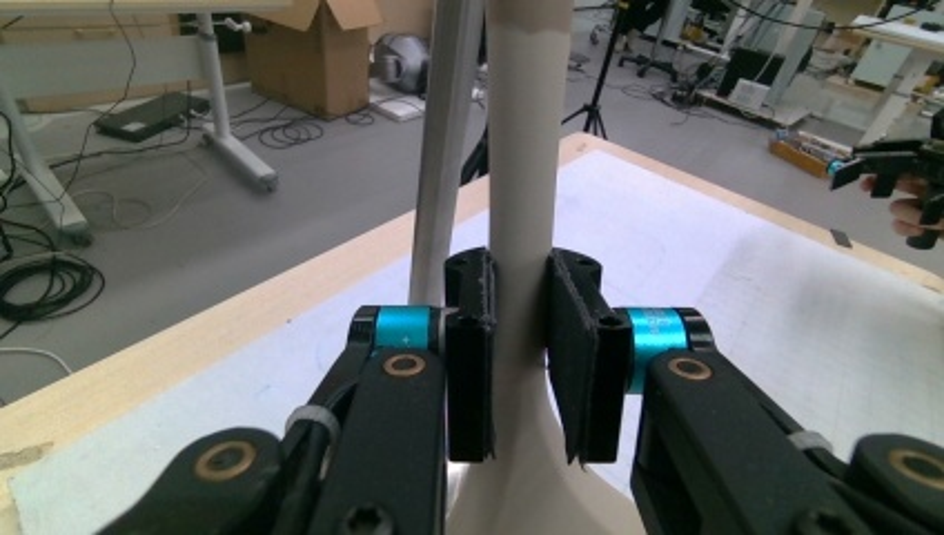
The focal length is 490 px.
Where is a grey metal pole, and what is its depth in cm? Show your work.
Position in the image: (446, 143)
Edges: (422, 149), (462, 154)
Apparent size = sqrt((462 - 422)^2 + (154 - 149)^2) = 40 px
Real size ≈ 1.7 cm
Distance from the camera = focal length * real size / apparent size = 490 * 1.7 / 40 = 20.8 cm
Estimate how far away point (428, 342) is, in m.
0.082
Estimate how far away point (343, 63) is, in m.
2.207
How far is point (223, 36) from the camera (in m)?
2.292
